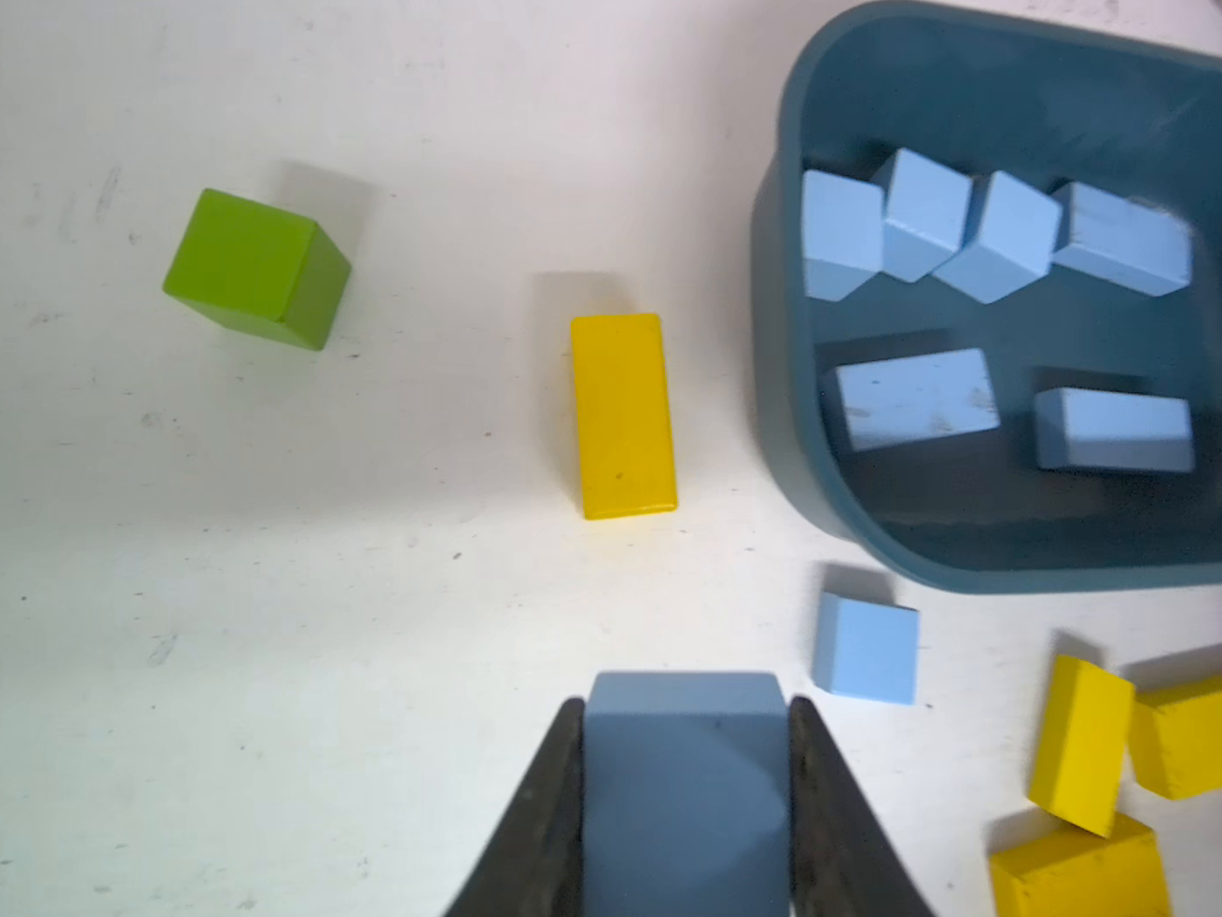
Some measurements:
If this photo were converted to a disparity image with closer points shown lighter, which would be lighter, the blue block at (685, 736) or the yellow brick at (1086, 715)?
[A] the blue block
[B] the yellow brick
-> A
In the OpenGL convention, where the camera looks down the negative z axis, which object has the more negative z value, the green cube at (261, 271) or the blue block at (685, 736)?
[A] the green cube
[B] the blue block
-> A
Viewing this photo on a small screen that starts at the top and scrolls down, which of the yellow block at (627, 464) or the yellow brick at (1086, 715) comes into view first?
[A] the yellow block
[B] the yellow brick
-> A
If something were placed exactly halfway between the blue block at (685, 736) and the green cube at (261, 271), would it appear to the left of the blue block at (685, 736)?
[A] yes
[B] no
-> A
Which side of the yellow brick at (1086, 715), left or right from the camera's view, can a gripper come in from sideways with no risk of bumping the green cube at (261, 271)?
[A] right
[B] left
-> A
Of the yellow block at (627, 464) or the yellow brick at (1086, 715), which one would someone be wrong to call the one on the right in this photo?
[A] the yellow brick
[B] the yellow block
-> B
